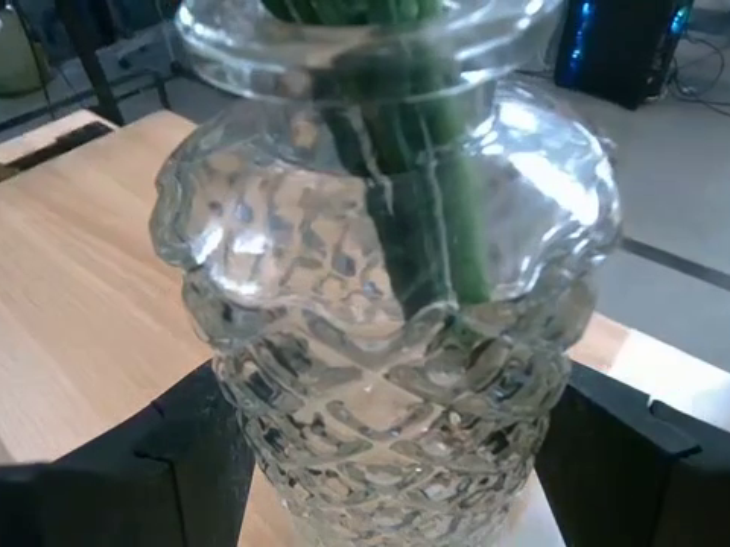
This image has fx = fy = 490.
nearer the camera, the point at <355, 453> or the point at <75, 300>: the point at <355, 453>
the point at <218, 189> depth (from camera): 0.065 meters
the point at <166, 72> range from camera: 2.925 meters
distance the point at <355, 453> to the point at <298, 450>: 0.009 meters
